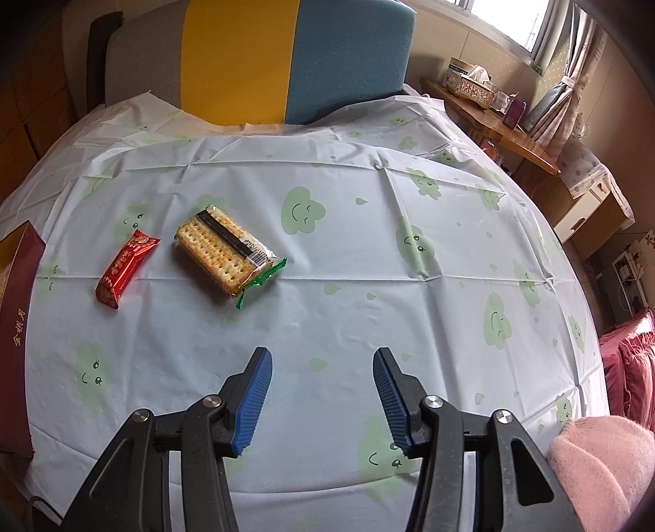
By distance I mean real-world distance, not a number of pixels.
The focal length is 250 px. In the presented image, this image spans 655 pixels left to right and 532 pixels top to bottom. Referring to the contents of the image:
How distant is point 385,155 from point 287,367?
1.038 ft

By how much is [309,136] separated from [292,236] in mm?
439

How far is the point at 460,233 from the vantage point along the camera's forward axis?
27.1 cm

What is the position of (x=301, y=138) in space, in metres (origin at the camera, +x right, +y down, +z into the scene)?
(-0.029, -0.213, 0.319)

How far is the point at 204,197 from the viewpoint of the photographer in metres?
0.241

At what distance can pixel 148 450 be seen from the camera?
49mm

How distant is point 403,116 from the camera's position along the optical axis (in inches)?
21.69

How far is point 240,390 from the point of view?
8.1cm

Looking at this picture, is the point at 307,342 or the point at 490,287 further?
the point at 490,287

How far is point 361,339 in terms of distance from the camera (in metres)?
0.192

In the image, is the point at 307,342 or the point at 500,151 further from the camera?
the point at 500,151

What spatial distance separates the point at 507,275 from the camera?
0.253 metres

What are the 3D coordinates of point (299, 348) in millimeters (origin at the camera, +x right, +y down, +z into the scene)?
(-17, 46, 181)

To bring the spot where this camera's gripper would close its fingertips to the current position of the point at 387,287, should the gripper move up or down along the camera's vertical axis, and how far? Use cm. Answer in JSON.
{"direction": "up", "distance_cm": 3.6}

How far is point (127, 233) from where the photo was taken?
20.5cm

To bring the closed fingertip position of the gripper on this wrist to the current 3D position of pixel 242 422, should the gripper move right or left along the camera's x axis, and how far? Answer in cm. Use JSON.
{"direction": "left", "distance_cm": 2.6}

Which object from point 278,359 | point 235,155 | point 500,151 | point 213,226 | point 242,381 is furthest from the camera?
point 500,151

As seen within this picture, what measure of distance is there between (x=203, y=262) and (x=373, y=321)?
0.484 ft

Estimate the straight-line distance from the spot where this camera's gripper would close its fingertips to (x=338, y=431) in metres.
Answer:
0.069

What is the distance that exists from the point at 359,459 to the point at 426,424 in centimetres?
10.4

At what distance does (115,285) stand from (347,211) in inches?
9.42

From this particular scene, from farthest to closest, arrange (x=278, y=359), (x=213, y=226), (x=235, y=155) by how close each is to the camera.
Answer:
(x=235, y=155)
(x=213, y=226)
(x=278, y=359)

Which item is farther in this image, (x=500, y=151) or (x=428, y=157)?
(x=500, y=151)

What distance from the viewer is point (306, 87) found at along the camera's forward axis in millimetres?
608

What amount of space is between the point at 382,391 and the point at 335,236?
16.9 centimetres

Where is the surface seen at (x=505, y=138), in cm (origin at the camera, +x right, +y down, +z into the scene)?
(57.3, -45.9, 52.6)

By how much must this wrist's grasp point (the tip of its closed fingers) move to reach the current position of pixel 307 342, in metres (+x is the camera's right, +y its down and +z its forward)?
(-0.012, 0.006, 0.055)
